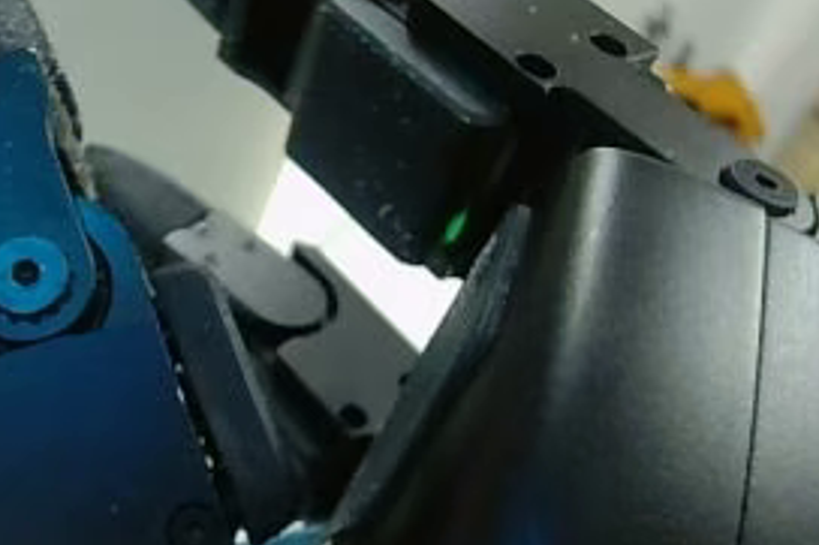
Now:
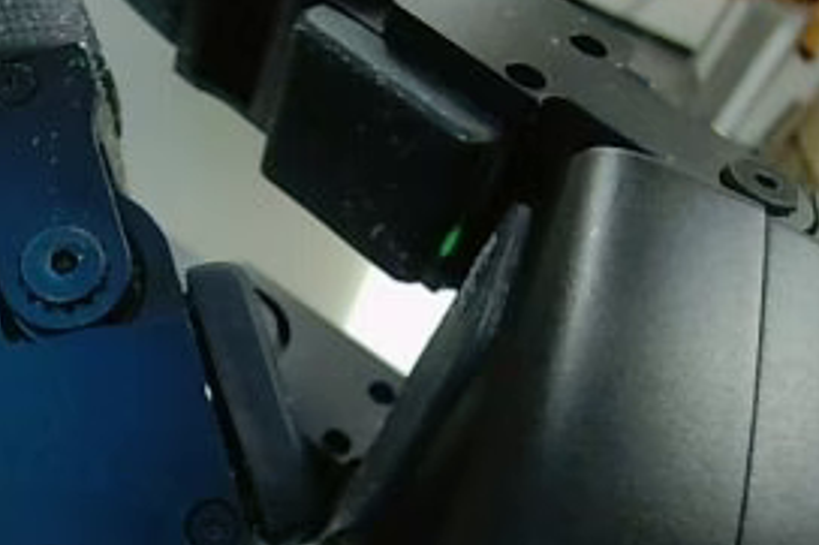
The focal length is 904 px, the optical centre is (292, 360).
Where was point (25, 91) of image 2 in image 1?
moved
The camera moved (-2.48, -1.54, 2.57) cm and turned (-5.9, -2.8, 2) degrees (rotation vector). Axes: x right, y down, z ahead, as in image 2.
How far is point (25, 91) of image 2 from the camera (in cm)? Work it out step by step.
Match in image 1: it moved, so can't triangulate
Estimated depth: about 7.7 cm
